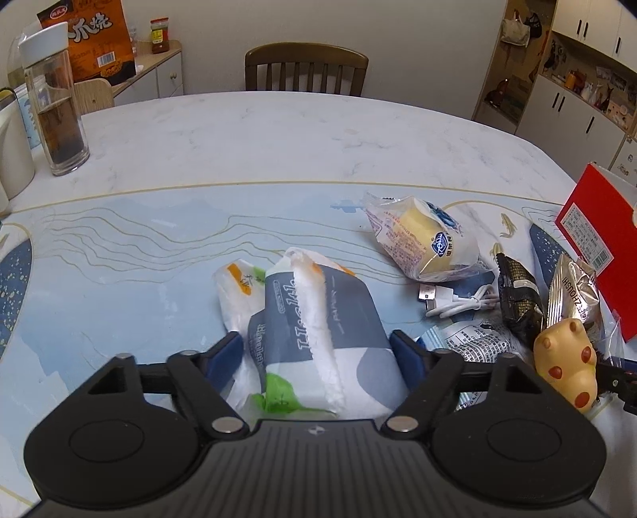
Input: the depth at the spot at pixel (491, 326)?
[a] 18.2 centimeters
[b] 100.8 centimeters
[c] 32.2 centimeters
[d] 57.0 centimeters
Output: a
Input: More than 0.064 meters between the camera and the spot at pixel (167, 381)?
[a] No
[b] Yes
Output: b
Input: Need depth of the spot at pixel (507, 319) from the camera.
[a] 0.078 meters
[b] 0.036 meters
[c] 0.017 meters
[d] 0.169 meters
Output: d
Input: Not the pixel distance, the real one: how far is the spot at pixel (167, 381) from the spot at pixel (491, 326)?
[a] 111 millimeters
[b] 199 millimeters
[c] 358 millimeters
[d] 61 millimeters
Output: b
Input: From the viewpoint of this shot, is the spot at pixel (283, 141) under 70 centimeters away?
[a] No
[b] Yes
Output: b
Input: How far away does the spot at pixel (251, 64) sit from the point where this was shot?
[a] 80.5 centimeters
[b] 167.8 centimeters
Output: a
